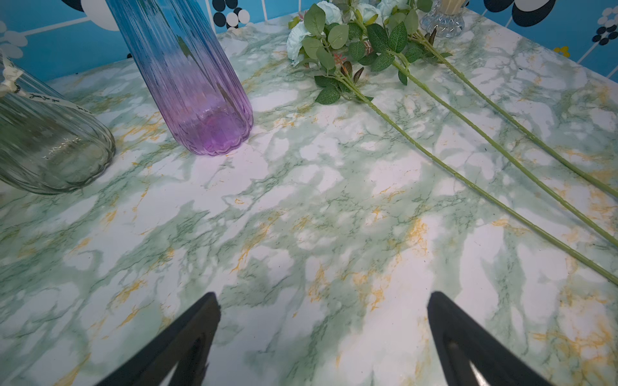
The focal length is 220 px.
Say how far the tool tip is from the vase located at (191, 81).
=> 248 millimetres away.
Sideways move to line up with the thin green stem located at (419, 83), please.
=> About 159 millimetres to the right, I think.
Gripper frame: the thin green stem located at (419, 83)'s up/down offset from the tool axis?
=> Go 62 millimetres up.
